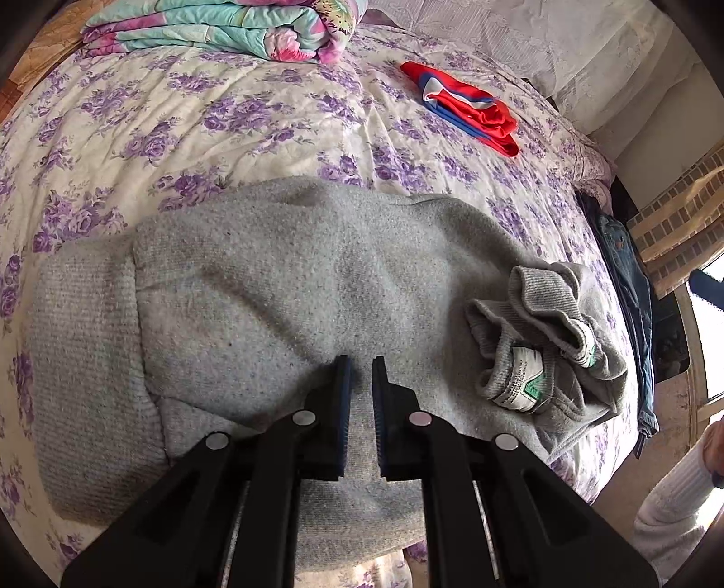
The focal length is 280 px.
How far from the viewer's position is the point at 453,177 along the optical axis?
28.2cm

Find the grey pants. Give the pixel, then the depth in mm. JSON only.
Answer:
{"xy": [281, 281], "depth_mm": 95}

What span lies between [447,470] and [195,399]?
3.28 inches

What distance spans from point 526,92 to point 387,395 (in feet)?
2.733

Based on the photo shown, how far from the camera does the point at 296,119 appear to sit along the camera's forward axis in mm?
193

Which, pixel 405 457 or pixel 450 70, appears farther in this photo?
pixel 450 70

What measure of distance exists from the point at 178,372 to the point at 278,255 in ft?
0.182

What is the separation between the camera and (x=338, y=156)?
0.643 ft

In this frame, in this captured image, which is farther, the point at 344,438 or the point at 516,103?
the point at 516,103

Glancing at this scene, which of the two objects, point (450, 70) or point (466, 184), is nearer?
point (466, 184)

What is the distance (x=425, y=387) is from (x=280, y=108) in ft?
0.794

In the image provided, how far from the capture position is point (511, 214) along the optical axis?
1.003ft

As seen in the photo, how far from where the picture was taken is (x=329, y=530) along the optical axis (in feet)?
0.275

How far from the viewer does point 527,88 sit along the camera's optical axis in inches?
19.12

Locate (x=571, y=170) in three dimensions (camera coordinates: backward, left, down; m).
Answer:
(-0.594, -0.638, -0.382)

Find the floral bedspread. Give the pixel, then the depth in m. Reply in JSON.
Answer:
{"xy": [226, 122], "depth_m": 0.171}

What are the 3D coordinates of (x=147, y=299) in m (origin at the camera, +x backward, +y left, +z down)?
(-0.080, 0.077, 0.001)

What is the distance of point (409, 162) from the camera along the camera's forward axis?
0.258 meters

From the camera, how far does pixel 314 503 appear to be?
85 mm
